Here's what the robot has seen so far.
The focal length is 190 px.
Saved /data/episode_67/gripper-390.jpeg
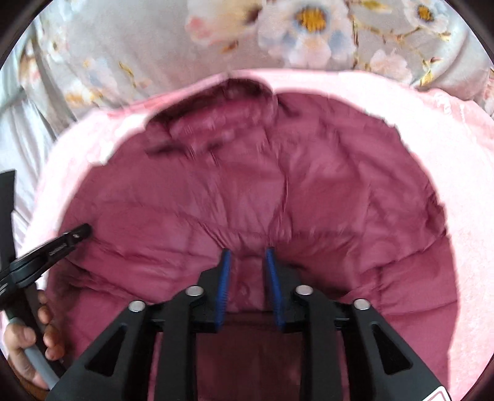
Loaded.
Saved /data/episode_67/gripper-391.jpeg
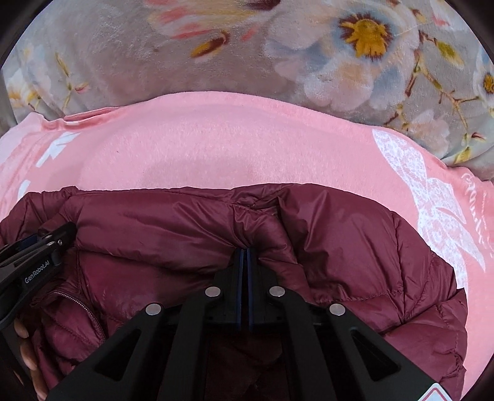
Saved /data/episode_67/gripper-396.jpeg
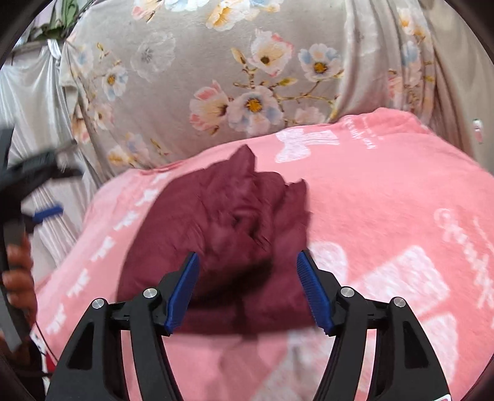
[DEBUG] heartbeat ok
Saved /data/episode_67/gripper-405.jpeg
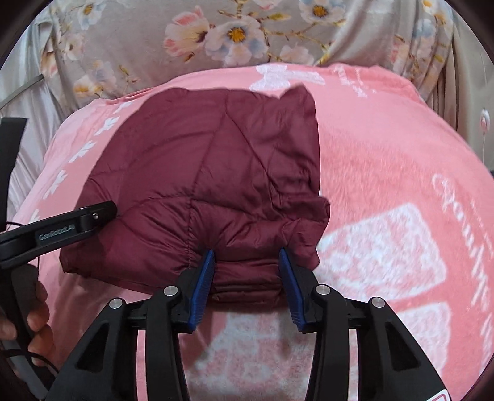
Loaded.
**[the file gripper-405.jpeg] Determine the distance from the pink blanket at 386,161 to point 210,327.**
10.5 inches.

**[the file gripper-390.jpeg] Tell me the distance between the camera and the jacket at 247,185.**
6.8 inches.

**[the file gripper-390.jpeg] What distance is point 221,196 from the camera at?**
6.9 inches.

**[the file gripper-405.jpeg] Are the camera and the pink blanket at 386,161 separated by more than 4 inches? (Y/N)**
Y.

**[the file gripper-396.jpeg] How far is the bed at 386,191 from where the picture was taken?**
11.3 inches.

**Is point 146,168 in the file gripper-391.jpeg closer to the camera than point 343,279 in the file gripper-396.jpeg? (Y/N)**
Y.

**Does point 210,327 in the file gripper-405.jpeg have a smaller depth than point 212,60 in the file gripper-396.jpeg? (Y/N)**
Y.

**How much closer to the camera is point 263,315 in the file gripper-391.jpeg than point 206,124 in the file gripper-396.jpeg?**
25.8 inches.

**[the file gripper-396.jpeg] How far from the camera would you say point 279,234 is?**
9.4 inches.

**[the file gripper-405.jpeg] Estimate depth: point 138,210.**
5.0 inches.

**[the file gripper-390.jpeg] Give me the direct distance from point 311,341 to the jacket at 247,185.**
5.5 inches.

